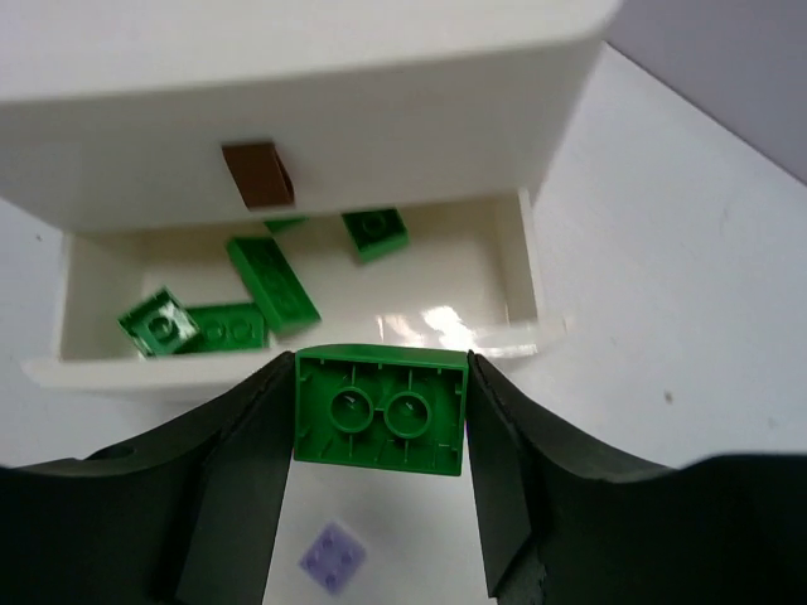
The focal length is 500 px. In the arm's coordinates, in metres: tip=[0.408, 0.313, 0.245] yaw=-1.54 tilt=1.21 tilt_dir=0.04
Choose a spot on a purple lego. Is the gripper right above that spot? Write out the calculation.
Purple lego: pixel (334, 557)
Where the gripper would land: (382, 364)
Gap right in the picture ≈ -0.048 m
Gap up in the picture ≈ -0.084 m
Picture right, in the arm's axes = (cos(yaw), sin(yaw)) = (cos(-1.54), sin(-1.54)) = (0.031, -1.000)
Picture up, in the arm's axes = (-sin(yaw), cos(yaw)) = (1.000, 0.031)
Move = gap right · picture right + gap up · picture up = -0.048 · (0.031, -1.000) + (-0.084) · (1.000, 0.031) = (-0.085, 0.045) m
New position = tip + move = (0.408, 0.313) + (-0.085, 0.045) = (0.323, 0.358) m
Distance to move = √((-0.085)² + 0.045²) = 0.096 m
Lined up (within 0.02 m)? 0.096 ≥ 0.02, so no
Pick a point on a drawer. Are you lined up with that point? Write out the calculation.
Drawer: pixel (460, 286)
Where the gripper would land: (382, 364)
Gap right in the picture ≈ 0.035 m
Gap up in the picture ≈ 0.079 m
Picture right, in the arm's axes = (cos(yaw), sin(yaw)) = (cos(-1.54), sin(-1.54)) = (0.031, -1.000)
Picture up, in the arm's axes = (-sin(yaw), cos(yaw)) = (1.000, 0.031)
Move = gap right · picture right + gap up · picture up = 0.035 · (0.031, -1.000) + 0.079 · (1.000, 0.031) = (0.080, -0.033) m
New position = tip + move = (0.408, 0.313) + (0.080, -0.033) = (0.488, 0.280) m
Distance to move = √(0.080² + (-0.033)²) = 0.087 m
Lined up (within 0.02 m)? 0.087 ≥ 0.02, so no
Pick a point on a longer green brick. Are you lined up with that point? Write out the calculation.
Longer green brick: pixel (376, 406)
Where the gripper would land: (382, 364)
Gap right in the picture ≈ 0.000 m
Gap up in the picture ≈ -0.014 m
Picture right, in the arm's axes = (cos(yaw), sin(yaw)) = (cos(-1.54), sin(-1.54)) = (0.031, -1.000)
Picture up, in the arm's axes = (-sin(yaw), cos(yaw)) = (1.000, 0.031)
Move = gap right · picture right + gap up · picture up = 0.000 · (0.031, -1.000) + (-0.014) · (1.000, 0.031) = (-0.014, 0.000) m
New position = tip + move = (0.408, 0.313) + (-0.014, 0.000) = (0.394, 0.313) m
Distance to move = √((-0.014)² + 0.000²) = 0.014 m
Lined up (within 0.02 m)? 0.014 < 0.02, so yes
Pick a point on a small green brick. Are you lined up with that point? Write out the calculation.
Small green brick: pixel (272, 284)
Where the gripper would land: (382, 364)
Gap right in the picture ≈ -0.075 m
Gap up in the picture ≈ 0.073 m
Picture right, in the arm's axes = (cos(yaw), sin(yaw)) = (cos(-1.54), sin(-1.54)) = (0.031, -1.000)
Picture up, in the arm's axes = (-sin(yaw), cos(yaw)) = (1.000, 0.031)
Move = gap right · picture right + gap up · picture up = -0.075 · (0.031, -1.000) + 0.073 · (1.000, 0.031) = (0.071, 0.077) m
New position = tip + move = (0.408, 0.313) + (0.071, 0.077) = (0.479, 0.390) m
Distance to move = √(0.071² + 0.077²) = 0.105 m
Lined up (within 0.02 m)? 0.105 ≥ 0.02, so no
